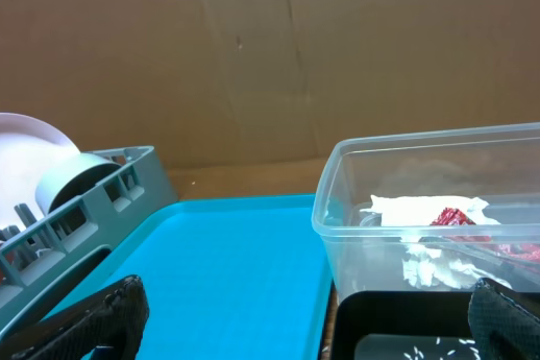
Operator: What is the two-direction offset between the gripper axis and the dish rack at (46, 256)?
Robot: 0.296m to the left, 0.174m down
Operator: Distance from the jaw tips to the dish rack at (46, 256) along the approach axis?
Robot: 0.231m
